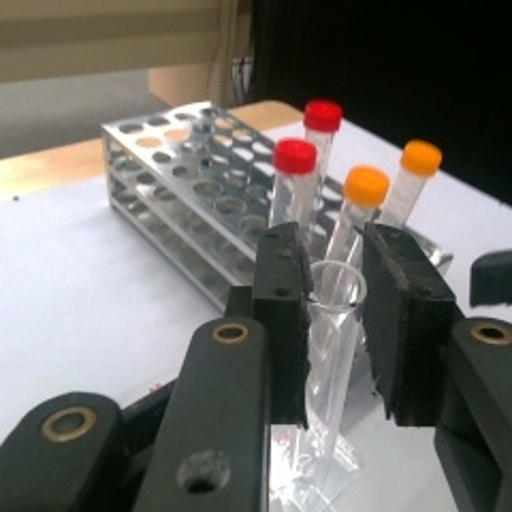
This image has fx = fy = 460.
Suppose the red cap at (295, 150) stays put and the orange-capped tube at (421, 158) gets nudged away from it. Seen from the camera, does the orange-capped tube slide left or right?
right

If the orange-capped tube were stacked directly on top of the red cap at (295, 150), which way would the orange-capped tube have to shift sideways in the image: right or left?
left

